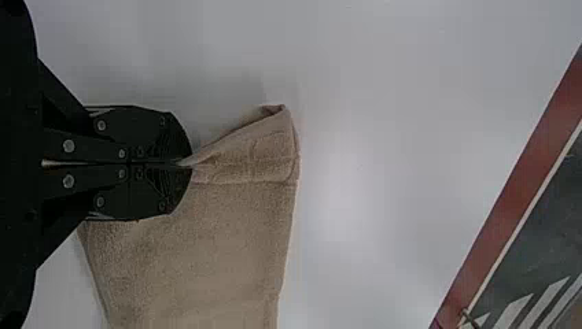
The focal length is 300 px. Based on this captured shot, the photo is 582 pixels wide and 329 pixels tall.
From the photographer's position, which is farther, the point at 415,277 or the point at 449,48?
the point at 415,277

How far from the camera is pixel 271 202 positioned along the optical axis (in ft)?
0.88

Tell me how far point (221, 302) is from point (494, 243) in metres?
3.10

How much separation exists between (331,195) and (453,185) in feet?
0.62

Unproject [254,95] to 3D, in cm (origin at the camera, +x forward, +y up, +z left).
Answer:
(21.4, 4.9, 2.6)

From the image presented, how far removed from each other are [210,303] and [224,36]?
0.815ft

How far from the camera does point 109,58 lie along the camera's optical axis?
16.8 cm

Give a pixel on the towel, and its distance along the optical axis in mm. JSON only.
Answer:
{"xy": [213, 254], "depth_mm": 268}

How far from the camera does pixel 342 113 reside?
253 millimetres

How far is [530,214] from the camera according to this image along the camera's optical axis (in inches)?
104.54

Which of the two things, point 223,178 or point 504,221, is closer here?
point 223,178

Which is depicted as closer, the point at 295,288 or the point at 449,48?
the point at 449,48

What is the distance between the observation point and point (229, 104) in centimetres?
21.0

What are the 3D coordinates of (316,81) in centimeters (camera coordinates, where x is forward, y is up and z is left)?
(23.0, 6.3, -1.9)

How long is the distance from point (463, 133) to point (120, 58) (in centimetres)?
34.0

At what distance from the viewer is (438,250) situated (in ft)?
1.45

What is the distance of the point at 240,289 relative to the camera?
11.91 inches

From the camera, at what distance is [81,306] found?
23.5 centimetres
